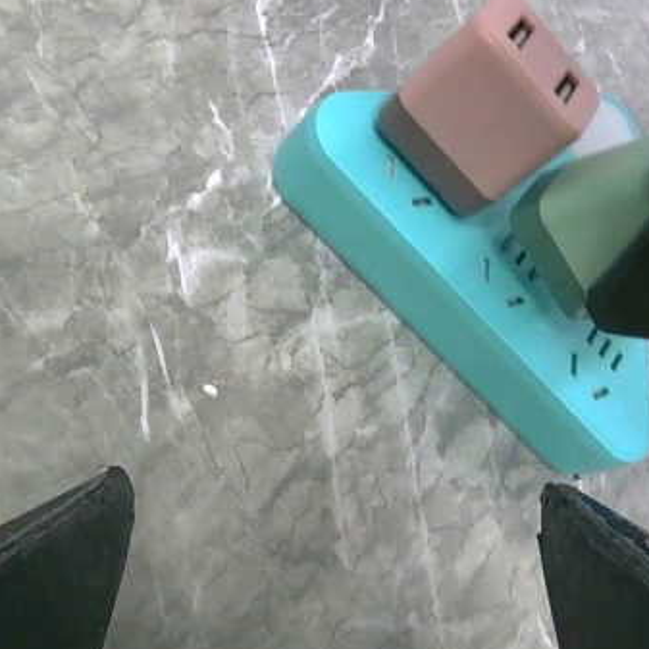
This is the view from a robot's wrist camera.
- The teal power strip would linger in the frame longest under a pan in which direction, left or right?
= right
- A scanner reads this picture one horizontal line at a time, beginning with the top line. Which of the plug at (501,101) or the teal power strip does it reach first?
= the plug
